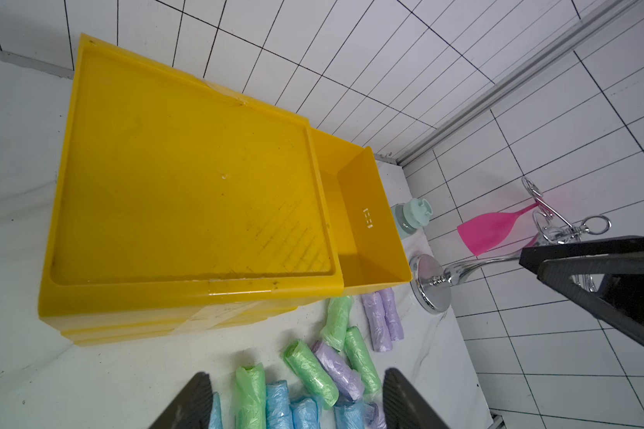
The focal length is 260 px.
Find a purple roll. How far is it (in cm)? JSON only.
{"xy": [346, 378], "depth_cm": 42.7}
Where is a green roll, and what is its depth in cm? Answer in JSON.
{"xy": [300, 359], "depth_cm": 39.6}
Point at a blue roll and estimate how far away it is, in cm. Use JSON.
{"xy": [305, 411], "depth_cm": 36.9}
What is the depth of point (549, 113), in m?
0.597
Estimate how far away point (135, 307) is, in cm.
14.6
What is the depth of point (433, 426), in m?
0.067
